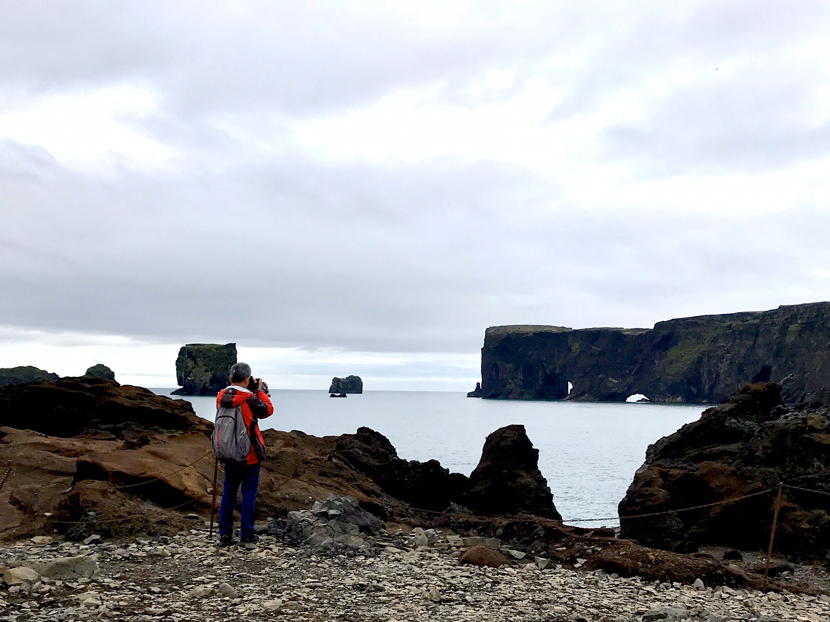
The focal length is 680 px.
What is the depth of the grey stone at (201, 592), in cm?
726.2
